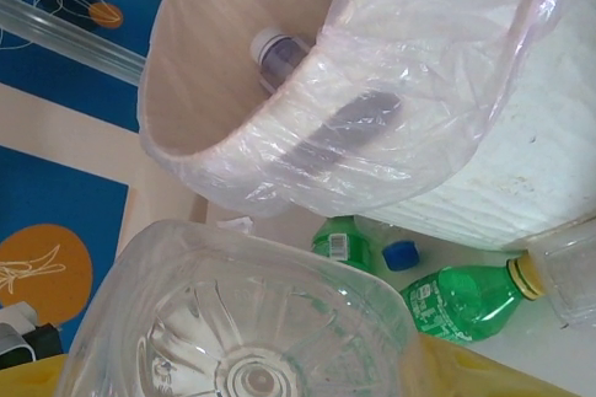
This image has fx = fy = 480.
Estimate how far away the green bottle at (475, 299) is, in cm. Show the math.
Actual size ≈ 5.3 cm
Edges: (462, 267), (491, 335)
Size in pixels = √((491 − 462)² + (335 − 267)²) = 74 px
Depth = focal length × actual size ÷ size in pixels = 480 × 5.3 ÷ 74 = 34.4 cm
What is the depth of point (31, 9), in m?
0.830
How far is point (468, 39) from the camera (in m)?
0.174
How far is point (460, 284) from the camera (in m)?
0.361
